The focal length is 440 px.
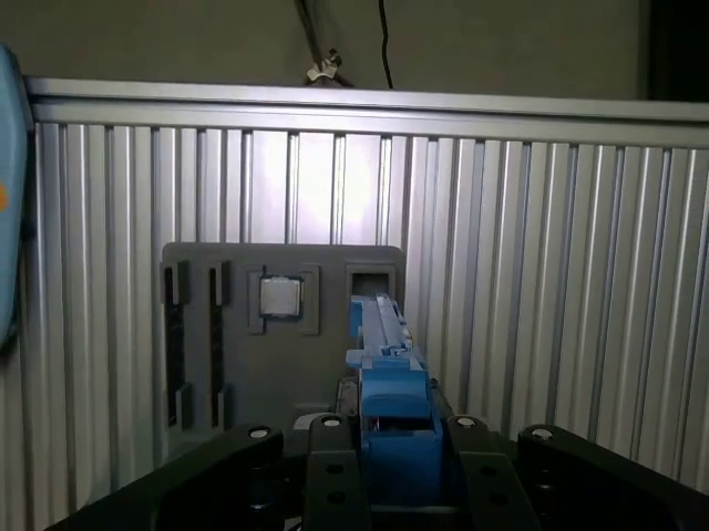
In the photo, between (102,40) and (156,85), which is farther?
(102,40)

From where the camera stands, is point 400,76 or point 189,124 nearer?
point 189,124

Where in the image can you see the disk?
(382, 354)

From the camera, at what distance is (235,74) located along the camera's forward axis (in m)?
1.065

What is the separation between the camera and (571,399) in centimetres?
39.0

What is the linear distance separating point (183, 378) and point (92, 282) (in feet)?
0.387

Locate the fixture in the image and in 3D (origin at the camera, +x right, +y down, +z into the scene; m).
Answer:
(221,333), at (-0.115, 0.054, 0.374)

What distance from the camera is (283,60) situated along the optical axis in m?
1.062

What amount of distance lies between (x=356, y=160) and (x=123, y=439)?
0.328m

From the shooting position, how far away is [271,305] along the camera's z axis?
36.5 cm

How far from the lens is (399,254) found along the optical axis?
1.232 ft

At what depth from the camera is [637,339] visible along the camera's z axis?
1.258ft

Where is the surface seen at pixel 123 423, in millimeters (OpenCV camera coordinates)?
(-212, 139, 396)

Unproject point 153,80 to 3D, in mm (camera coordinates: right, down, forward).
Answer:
(-498, -470, 1069)

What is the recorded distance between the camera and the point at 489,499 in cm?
8.4

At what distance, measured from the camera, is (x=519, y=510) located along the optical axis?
80 mm

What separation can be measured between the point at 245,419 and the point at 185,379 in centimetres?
6.3

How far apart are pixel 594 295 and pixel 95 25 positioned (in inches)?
49.55

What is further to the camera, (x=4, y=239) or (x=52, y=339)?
(x=52, y=339)
